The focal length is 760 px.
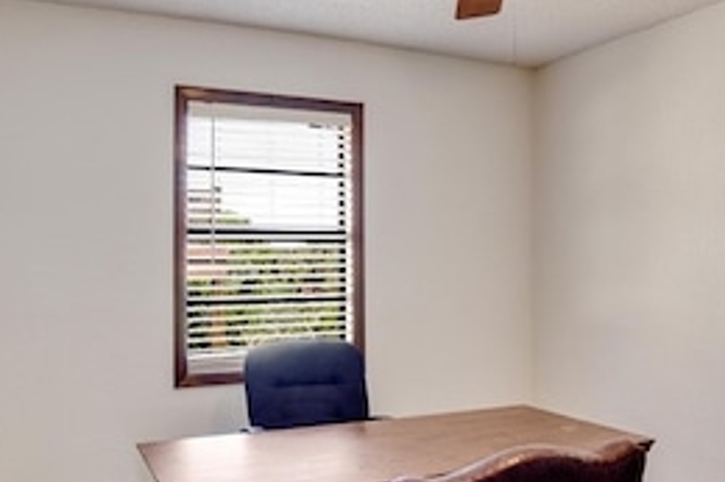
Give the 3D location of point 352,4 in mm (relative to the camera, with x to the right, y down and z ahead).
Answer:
(-36, -1006, 3290)

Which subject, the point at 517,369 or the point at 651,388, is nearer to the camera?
the point at 651,388

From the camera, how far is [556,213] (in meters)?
4.13

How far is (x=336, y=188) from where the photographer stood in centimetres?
385

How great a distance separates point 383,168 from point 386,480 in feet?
7.09

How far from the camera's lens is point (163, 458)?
230 centimetres

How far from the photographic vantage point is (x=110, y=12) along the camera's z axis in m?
3.37

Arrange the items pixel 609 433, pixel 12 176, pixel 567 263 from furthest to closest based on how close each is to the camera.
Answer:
pixel 567 263 > pixel 12 176 > pixel 609 433

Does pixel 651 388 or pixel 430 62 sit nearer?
pixel 651 388

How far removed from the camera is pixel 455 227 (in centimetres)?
412

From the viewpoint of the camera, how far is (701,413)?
10.5 feet

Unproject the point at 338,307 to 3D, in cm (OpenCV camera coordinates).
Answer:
(-11, 35, 384)

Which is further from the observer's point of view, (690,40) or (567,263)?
(567,263)

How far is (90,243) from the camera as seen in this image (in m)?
3.30

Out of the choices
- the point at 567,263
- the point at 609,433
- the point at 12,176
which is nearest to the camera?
the point at 609,433

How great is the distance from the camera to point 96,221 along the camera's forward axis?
3.31m

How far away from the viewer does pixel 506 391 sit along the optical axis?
420 cm

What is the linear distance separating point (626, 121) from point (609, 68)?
0.31 meters

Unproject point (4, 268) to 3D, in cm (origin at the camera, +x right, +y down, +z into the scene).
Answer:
(-147, 12, 316)

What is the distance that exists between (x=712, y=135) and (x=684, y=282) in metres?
0.65

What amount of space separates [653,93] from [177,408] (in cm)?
263

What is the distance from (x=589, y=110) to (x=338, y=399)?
79.4 inches

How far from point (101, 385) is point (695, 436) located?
2.59 meters
